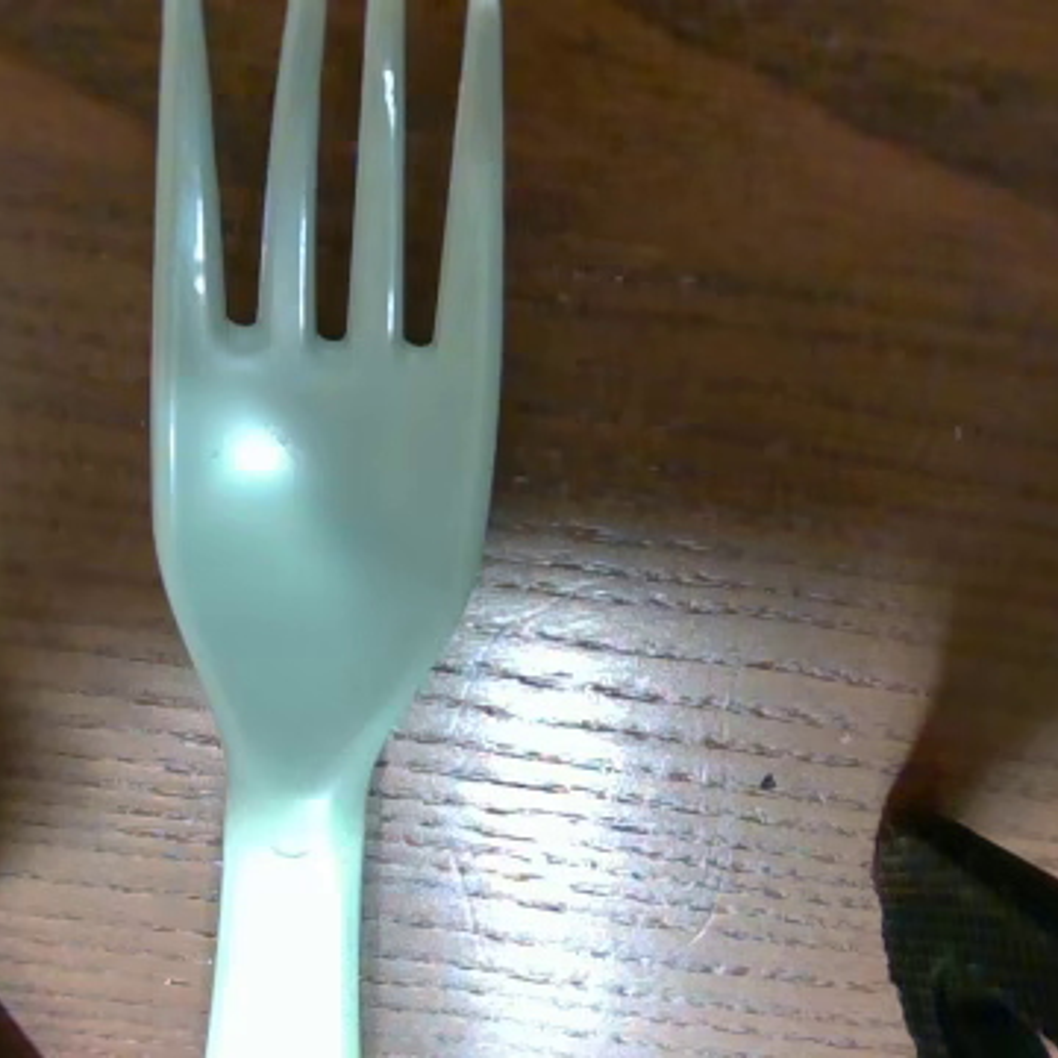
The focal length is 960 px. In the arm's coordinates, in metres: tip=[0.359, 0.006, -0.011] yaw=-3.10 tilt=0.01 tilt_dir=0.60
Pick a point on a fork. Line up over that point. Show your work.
Fork: pixel (321, 436)
Going straight down, the gripper lands at: (434, 855)
Gap right in the image: about -0.009 m
Gap up in the image: about 0.047 m
Image right, in the arm's axes = (cos(yaw), sin(yaw)) = (cos(-3.10), sin(-3.10)) = (-0.999, -0.042)
Image up, in the arm's axes = (-sin(yaw), cos(yaw)) = (0.042, -0.999)
Move = gap right * image right + gap up * image up = -0.009 * (-0.999, -0.042) + 0.047 * (0.042, -0.999) = (0.011, -0.047) m
Target = tip + move = (0.359, 0.006) + (0.011, -0.047) = (0.370, -0.041) m
Distance to move = sqrt(0.011^2 + (-0.047)^2) = 0.048 m
Lined up before moving (within 0.02 m)? 0.048 >= 0.02, so no
